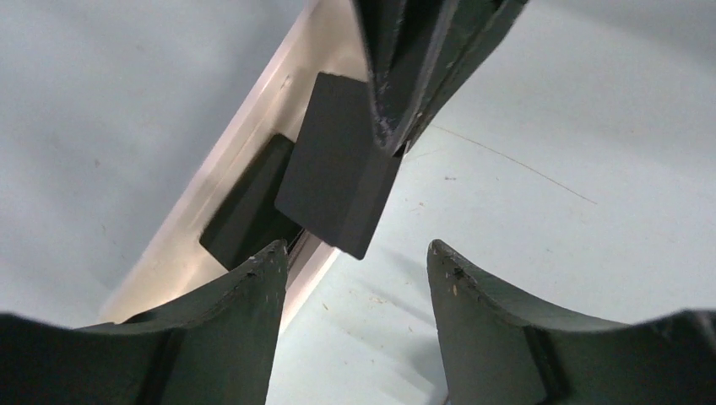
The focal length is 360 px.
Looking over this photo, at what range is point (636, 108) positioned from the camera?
0.760ft

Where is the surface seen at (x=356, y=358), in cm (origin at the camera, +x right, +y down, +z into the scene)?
(-0.3, 11.0, 25.7)

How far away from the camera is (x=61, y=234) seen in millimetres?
311

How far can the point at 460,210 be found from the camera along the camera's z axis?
9.80 inches

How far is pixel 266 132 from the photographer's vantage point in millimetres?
239

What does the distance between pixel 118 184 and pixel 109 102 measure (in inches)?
2.84

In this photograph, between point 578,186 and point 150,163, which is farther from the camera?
point 150,163

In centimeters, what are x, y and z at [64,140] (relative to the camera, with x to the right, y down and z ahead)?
(-26.0, -5.5, 31.6)

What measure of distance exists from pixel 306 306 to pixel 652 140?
256 millimetres

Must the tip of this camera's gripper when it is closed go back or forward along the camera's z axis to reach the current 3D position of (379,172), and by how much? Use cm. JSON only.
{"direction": "forward", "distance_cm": 3.1}

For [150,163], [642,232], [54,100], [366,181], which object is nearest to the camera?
[366,181]

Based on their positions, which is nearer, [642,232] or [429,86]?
[429,86]

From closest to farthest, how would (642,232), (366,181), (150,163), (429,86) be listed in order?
(429,86)
(366,181)
(642,232)
(150,163)

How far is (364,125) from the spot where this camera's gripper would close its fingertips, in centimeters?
7.0

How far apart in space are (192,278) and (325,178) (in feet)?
0.49

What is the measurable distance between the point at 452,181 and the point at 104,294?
0.970ft

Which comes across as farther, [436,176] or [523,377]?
[436,176]

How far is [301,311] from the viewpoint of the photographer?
0.27 metres

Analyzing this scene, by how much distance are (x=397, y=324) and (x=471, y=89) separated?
0.562ft

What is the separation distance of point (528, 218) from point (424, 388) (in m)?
0.14

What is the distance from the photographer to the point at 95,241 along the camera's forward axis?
30.4 cm

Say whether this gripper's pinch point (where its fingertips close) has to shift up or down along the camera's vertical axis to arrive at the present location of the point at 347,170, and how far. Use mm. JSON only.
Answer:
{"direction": "up", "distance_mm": 36}

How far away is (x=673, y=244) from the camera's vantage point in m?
0.22

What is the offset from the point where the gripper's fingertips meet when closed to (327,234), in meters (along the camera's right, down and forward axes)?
(-0.017, -0.002, 0.049)

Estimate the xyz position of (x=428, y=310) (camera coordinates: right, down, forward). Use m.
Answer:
(0.047, 0.074, 0.250)

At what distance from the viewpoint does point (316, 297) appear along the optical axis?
0.27 meters

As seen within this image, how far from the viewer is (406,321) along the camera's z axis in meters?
0.25
